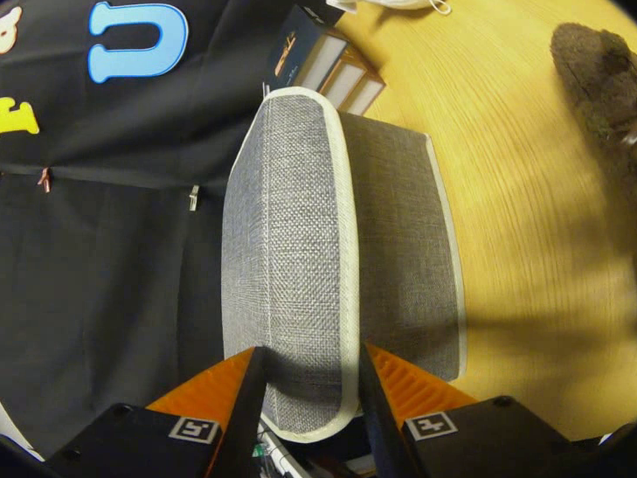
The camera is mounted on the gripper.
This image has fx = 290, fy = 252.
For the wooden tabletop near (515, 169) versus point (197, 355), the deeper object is point (197, 355).
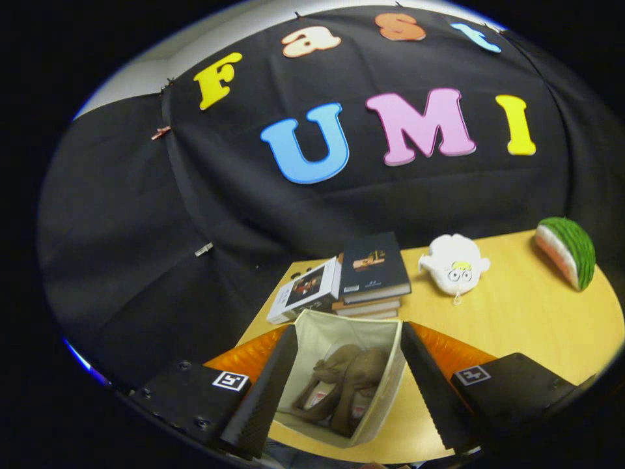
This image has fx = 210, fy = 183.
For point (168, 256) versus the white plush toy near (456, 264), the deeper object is point (168, 256).
